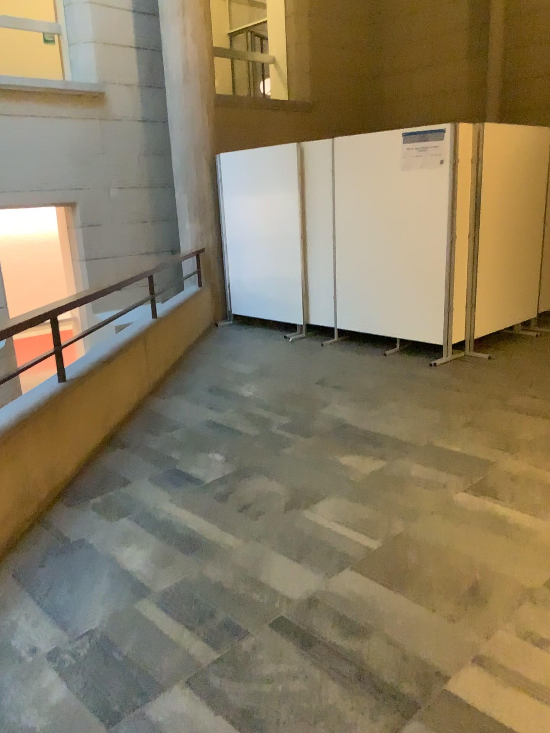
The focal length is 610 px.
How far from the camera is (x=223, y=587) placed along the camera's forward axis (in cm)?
236

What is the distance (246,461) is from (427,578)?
1.39 m

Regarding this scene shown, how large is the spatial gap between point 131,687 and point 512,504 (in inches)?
73.5

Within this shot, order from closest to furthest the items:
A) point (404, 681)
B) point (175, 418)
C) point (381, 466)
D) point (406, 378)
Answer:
point (404, 681) < point (381, 466) < point (175, 418) < point (406, 378)

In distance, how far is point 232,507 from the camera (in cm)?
298

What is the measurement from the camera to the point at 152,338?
496cm

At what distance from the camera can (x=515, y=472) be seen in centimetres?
317

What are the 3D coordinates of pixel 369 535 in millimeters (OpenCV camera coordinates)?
(419, 774, 2660)

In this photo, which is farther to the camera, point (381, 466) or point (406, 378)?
point (406, 378)

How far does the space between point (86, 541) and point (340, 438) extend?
1642 millimetres

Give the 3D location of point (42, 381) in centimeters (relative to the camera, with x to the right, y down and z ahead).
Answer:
(-122, 12, 322)

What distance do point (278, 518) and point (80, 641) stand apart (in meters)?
1.04

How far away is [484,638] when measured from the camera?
201 cm

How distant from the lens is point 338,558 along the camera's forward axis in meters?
2.51

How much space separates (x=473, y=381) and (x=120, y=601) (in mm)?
3277

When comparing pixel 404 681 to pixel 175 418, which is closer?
pixel 404 681

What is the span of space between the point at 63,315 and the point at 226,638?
2.15 metres

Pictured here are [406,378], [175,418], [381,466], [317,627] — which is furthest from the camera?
[406,378]

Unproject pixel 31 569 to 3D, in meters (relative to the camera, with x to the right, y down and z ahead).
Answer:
(-1.00, 0.87, 2.52)

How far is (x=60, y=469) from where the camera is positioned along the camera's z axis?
10.5 ft

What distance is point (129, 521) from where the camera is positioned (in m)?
2.88

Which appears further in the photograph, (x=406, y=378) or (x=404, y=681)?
(x=406, y=378)

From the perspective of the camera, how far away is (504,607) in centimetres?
215
